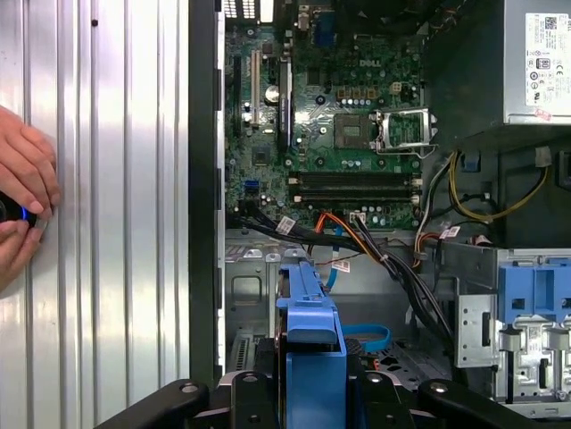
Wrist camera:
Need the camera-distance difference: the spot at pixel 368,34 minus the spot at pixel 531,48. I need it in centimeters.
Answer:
10.4
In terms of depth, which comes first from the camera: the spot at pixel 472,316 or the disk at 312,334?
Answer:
disk at 312,334
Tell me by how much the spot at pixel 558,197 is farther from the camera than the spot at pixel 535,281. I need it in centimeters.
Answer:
6.7
